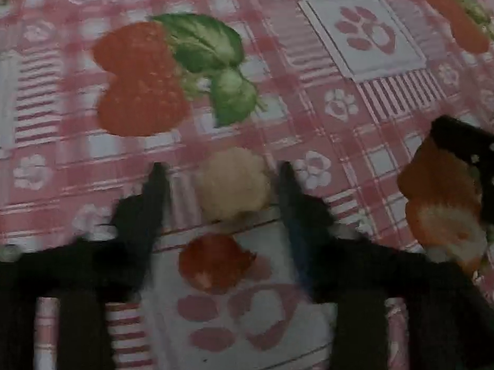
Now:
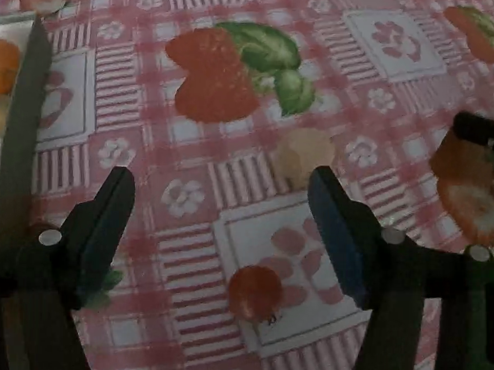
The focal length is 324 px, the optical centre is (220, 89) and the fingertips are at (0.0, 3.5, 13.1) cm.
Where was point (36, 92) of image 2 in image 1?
out of view
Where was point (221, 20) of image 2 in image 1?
[157, 12]
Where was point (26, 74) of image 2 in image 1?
out of view
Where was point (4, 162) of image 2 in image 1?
out of view
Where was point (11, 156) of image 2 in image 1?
out of view
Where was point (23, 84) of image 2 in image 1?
out of view
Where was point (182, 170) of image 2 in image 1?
[97, 191]
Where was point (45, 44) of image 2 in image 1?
out of view
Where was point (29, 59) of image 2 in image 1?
out of view
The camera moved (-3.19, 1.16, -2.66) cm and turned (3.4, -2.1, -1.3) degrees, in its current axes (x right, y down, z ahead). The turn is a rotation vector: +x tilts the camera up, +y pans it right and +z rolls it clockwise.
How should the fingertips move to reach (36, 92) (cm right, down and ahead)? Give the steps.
In image 1: out of view, so can't triangulate
Estimated depth ≈ 16.6 cm
Right of the camera ≈ -10.6 cm
Down from the camera ≈ 0.1 cm
From the fingertips = (right, down, depth) - fingertips = (-10.6, 0.1, 16.6) - (0.0, 3.5, 13.1) = (-10.6, -3.4, 3.5) cm
Between the fingers? no
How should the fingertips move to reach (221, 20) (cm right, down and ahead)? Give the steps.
In image 1: (157, 12)
Lens distortion: small
With the camera's turn undone = (157, 12) rotated by (-3.4, 2.1, 1.3) degrees = (171, 31)
Shift in x = 171 - 221 = -50 px
Pixels from centre = 171 - 220 = -49 px
Depth = (focal length × move right - pixels from centre × move ahead) / shift = (324 × (-3.19) - (-49) × (-2.66)) / (-50) = (-1033.56 - 130.34) / (-50) = -1163.9 / (-50) = 23.3 cm
Right of the camera = (x - centre x) × depth / focal length = (221 - 220) × 23.3 / 324 = 0.1 cm
Down from the camera = (y - centre y) × depth / focal length = (20 - 89) × 23.3 / 324 = -5.0 cm
From the fingertips = (right, down, depth) - fingertips = (0.1, -5.0, 23.3) - (0.0, 3.5, 13.1) = (0.1, -8.5, 10.2) cm
Between the fingers? no
